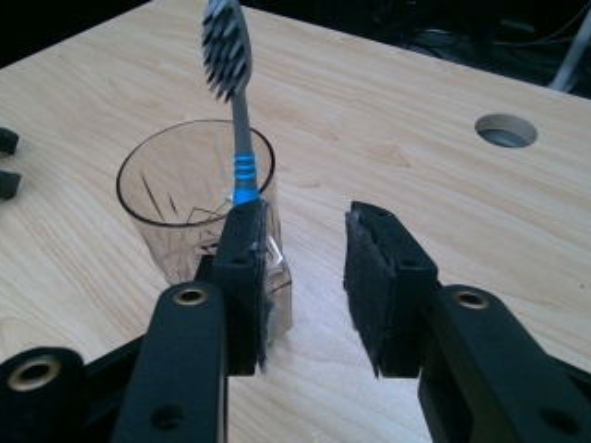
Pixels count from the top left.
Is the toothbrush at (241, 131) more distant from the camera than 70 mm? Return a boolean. True
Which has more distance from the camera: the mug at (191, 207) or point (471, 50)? point (471, 50)
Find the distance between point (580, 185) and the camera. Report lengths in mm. 311
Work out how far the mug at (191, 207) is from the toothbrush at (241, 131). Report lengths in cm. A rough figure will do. 12
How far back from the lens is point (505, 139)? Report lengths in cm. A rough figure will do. 38
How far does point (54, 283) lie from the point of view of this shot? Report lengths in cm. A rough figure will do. 27
